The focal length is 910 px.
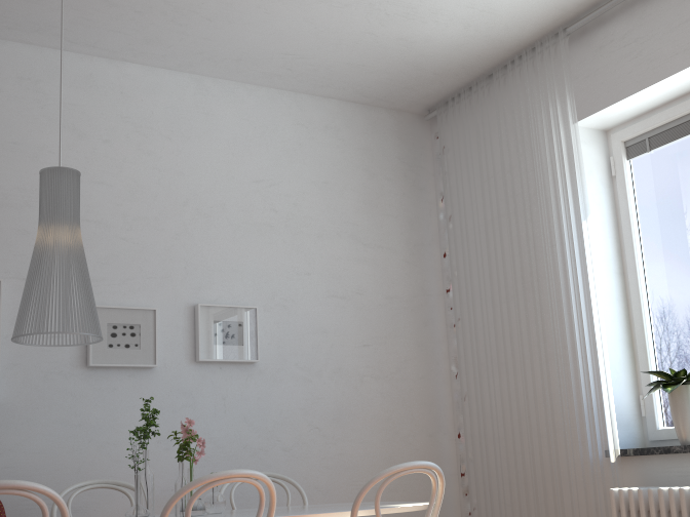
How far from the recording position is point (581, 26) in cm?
423

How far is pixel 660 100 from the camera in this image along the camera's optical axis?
13.4ft

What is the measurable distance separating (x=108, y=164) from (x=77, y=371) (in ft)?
3.24

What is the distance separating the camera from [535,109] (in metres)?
4.42

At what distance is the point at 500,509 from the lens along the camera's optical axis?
4.43m

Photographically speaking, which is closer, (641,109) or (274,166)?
(641,109)

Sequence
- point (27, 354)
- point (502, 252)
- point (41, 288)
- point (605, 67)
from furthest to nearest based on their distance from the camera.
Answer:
point (502, 252) > point (605, 67) > point (27, 354) > point (41, 288)

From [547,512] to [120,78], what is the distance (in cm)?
287

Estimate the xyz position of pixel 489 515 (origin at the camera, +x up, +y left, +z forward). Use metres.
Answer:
(-1.28, -0.71, 4.51)

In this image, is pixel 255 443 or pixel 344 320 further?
pixel 344 320

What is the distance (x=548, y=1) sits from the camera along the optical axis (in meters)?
4.11

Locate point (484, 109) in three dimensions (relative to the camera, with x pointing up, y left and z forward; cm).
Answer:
(78, -72, 477)

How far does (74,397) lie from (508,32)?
2621 mm

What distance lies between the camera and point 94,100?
14.1 feet

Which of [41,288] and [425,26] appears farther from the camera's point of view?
[425,26]

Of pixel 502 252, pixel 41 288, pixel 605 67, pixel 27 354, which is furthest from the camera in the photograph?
pixel 502 252

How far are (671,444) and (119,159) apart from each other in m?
2.82

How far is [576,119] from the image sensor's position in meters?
4.20

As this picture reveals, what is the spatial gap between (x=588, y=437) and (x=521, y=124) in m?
1.55

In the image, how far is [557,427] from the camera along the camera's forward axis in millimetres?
4152

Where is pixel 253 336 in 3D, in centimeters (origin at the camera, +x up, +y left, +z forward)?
(-38, 45, 440)

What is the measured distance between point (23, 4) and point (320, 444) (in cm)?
245

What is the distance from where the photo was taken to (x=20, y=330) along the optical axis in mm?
2898
